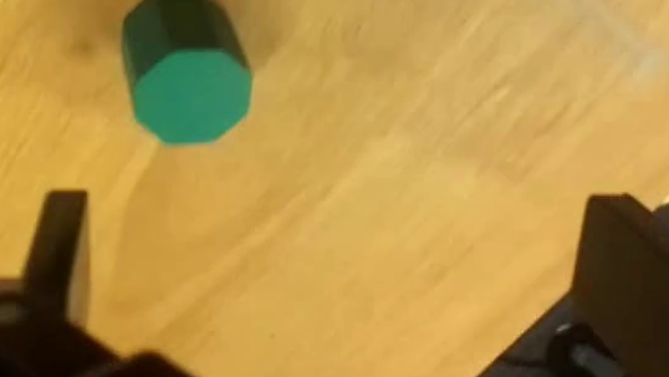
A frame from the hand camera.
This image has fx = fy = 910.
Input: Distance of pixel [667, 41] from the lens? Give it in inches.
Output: 14.6 in
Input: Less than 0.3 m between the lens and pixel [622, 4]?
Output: no
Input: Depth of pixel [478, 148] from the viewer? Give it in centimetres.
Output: 38.2 cm
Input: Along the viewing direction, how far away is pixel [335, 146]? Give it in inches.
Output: 14.2 in
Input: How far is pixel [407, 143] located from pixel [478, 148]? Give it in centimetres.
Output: 3.1 cm
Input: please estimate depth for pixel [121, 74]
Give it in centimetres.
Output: 31.1 cm
